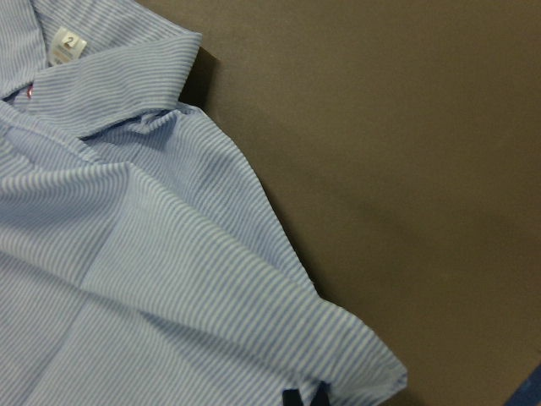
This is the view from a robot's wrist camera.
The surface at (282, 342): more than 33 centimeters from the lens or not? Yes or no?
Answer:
No.
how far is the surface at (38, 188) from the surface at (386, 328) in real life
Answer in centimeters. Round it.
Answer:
approx 18 centimeters
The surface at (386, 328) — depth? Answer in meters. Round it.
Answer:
Looks like 0.19 meters.
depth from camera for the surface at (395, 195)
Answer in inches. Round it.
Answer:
Approximately 8 inches.
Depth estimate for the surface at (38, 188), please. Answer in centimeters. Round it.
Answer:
That's 19 centimeters.
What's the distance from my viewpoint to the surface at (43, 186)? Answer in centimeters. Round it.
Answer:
Looks like 19 centimeters.
